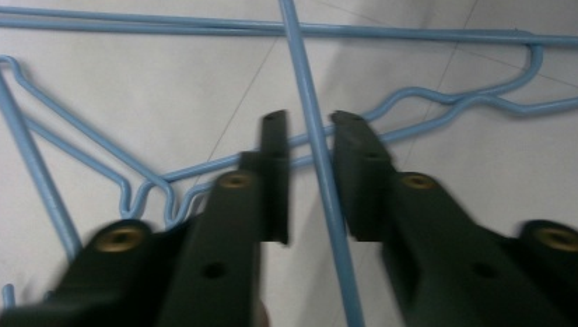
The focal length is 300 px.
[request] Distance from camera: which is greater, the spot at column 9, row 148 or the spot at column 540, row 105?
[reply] The spot at column 9, row 148.
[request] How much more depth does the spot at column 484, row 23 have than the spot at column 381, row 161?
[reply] 8.5 centimetres.
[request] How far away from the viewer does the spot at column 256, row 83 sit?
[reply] 17.0 centimetres.
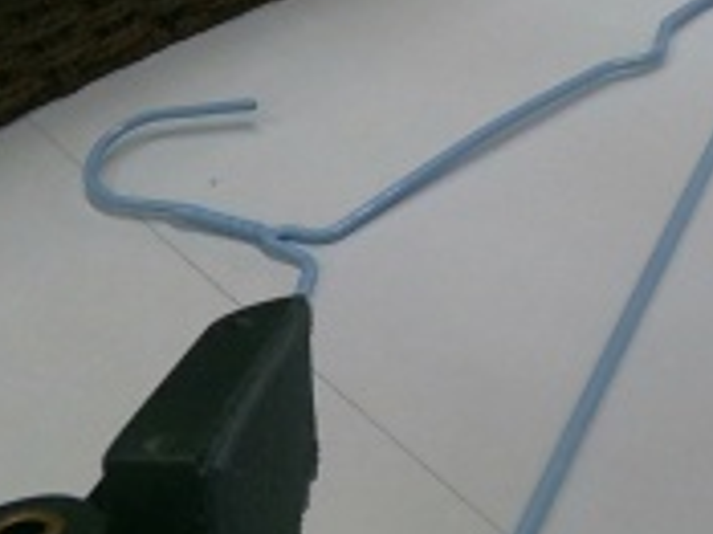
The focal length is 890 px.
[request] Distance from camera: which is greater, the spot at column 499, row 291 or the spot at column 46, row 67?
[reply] The spot at column 46, row 67.
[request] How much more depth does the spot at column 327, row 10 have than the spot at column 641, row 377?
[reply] 16.2 centimetres.
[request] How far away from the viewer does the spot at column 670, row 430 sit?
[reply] 21.0 centimetres.
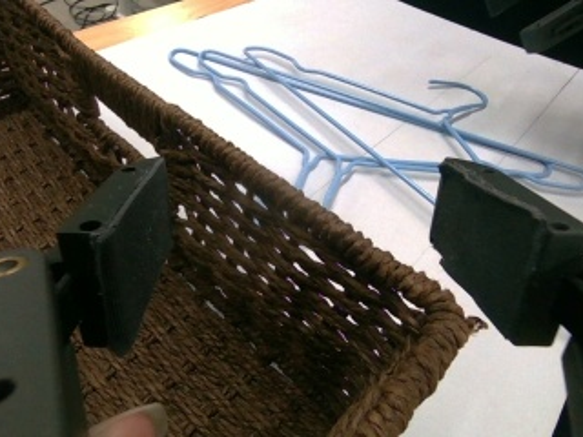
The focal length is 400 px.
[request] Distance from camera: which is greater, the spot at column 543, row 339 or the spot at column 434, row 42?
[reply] The spot at column 434, row 42.
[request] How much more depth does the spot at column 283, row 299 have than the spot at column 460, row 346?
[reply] 6.5 centimetres.
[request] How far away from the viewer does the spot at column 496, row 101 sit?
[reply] 44.0 centimetres.
